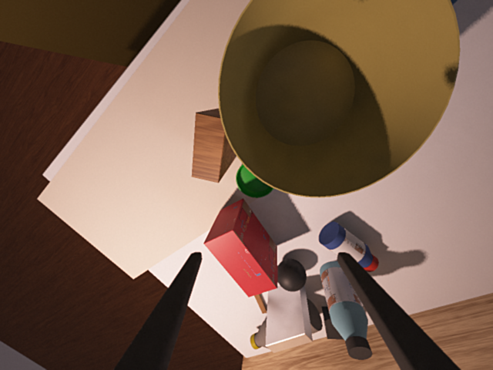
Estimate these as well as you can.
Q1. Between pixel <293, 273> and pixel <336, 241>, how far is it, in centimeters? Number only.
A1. 10

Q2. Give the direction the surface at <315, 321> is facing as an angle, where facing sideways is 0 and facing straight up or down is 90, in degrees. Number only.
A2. 1

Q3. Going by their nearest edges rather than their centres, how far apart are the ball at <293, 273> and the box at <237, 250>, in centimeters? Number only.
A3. 2

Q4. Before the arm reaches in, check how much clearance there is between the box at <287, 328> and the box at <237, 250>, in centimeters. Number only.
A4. 9

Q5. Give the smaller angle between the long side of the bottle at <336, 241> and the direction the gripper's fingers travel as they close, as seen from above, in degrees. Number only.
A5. 36

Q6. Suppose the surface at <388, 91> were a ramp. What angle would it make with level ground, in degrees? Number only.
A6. 83

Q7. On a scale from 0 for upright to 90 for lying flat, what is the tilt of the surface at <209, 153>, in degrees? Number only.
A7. 90

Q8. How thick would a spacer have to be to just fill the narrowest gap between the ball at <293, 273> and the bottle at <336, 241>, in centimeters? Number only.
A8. 6

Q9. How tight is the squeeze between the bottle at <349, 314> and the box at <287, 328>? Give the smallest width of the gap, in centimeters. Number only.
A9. 4

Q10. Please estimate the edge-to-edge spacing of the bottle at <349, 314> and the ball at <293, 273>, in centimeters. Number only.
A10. 3

